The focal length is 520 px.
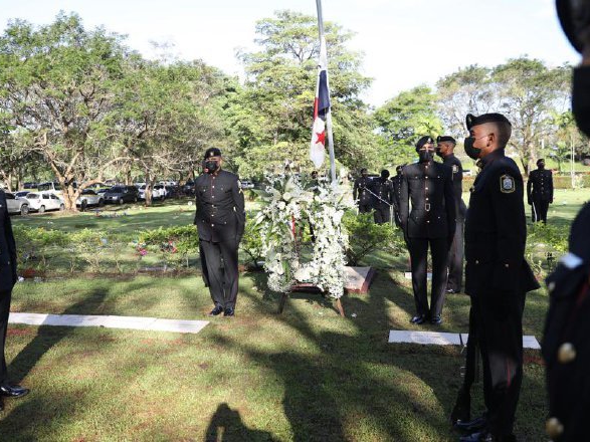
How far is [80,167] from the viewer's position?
33.9 meters

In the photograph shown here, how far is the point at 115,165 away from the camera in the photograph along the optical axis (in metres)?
36.1

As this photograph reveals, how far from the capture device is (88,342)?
6.17 metres

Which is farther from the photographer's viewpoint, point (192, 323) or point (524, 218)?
point (192, 323)

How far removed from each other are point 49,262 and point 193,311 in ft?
21.5

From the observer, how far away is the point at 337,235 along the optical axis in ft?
23.0

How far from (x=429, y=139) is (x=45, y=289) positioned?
7007mm

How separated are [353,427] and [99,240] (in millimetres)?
8433

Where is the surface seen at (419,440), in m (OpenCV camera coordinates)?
(0.89, 1.58, 3.81)

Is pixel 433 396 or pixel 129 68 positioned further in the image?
pixel 129 68

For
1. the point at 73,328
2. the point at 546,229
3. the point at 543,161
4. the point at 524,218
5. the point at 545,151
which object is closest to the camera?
the point at 524,218

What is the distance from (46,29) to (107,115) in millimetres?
5880

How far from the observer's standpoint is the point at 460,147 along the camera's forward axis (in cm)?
7618

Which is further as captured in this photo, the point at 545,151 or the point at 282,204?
the point at 545,151

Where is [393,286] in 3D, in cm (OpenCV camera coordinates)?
(163, 110, 881)

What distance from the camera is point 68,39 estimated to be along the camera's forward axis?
3056 centimetres

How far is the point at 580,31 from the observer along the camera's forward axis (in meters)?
1.21

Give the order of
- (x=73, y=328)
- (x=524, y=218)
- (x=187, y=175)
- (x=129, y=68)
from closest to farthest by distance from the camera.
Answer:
(x=524, y=218), (x=73, y=328), (x=129, y=68), (x=187, y=175)

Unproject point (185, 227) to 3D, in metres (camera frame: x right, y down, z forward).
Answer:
(-2.25, 0.13, 10.63)

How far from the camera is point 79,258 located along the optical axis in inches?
472

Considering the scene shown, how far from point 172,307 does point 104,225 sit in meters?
17.2

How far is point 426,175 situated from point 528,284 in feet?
10.7

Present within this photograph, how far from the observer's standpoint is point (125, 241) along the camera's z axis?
11.2 m
